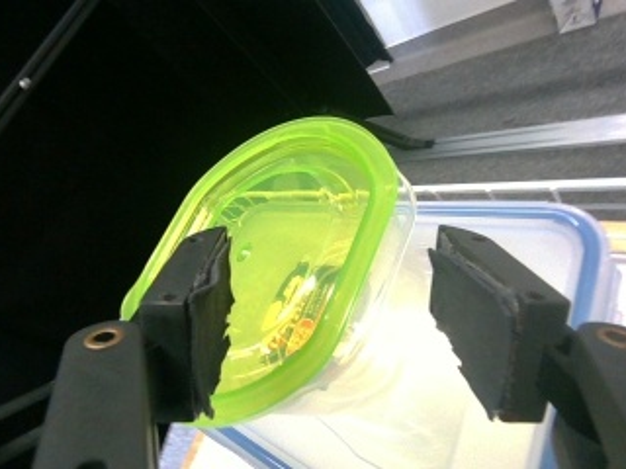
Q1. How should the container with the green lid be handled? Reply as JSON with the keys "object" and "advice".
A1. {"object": "container with green lid", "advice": "Grip it gently but firmly by its sides, and avoid squeezing hard or prying up the lid."}

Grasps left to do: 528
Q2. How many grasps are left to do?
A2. 528 grasps

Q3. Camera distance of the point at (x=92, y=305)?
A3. 1.16 m

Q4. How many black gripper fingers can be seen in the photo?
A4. Two black gripper fingers can be seen.

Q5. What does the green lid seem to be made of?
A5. Translucent plastic

